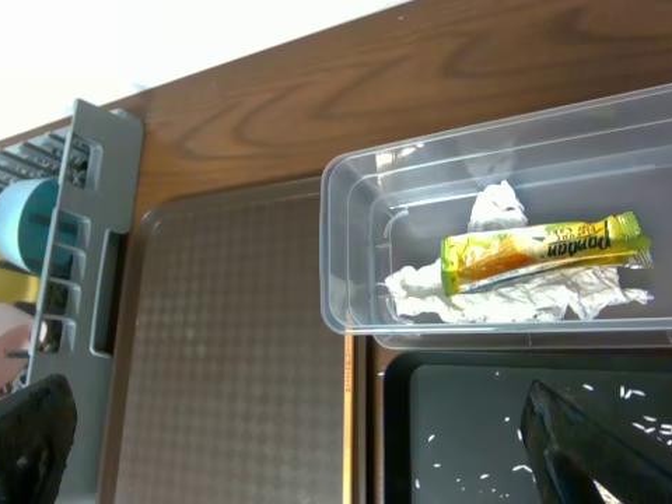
Is a green-and-yellow wrapper visible?

Yes.

